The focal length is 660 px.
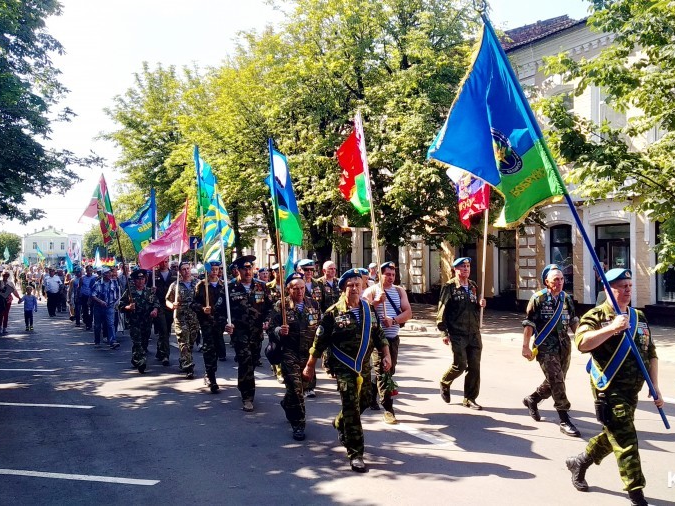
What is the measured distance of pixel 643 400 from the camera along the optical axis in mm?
8377

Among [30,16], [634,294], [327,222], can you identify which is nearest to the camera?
[30,16]

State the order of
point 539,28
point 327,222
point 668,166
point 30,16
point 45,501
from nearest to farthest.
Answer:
point 45,501
point 668,166
point 30,16
point 327,222
point 539,28

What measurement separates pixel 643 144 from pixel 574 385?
11888mm

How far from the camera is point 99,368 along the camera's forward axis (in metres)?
12.7

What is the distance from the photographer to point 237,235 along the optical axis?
102ft

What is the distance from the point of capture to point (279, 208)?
9.25 metres

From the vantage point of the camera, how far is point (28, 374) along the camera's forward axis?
40.1 feet

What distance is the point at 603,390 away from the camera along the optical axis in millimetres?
4746

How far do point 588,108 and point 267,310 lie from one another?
1613cm

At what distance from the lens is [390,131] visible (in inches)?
801

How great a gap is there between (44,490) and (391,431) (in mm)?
3476

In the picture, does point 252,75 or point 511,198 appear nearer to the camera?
point 511,198

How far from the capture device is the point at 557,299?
7320 mm

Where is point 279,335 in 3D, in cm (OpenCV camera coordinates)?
(-63, 90, 725)

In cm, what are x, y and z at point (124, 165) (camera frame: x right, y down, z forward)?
(-1202, -495, 3782)

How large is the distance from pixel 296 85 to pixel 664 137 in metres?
12.8

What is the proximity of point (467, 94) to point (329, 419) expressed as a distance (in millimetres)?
4196

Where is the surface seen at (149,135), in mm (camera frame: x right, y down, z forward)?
(-10354, -6489, 36860)

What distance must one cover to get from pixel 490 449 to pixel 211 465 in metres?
2.68

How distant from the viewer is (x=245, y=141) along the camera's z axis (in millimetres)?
24077

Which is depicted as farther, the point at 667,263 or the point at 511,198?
the point at 667,263

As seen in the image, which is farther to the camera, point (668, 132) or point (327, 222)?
point (327, 222)
